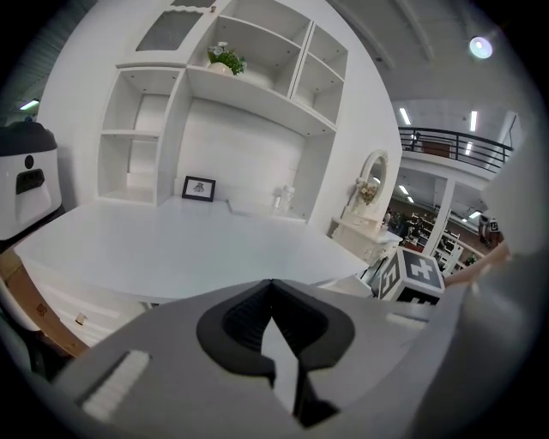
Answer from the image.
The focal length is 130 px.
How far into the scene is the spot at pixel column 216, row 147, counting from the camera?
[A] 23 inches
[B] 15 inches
[A] 23 inches

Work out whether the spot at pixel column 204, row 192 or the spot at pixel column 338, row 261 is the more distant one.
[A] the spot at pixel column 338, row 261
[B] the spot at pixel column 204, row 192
[B] the spot at pixel column 204, row 192

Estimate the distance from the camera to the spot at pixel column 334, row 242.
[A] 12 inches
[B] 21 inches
[B] 21 inches

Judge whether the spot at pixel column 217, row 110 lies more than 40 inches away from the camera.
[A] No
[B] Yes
[A] No

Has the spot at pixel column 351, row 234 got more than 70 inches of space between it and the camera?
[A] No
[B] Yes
[A] No

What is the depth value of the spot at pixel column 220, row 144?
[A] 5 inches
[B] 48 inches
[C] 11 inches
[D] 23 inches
[D] 23 inches

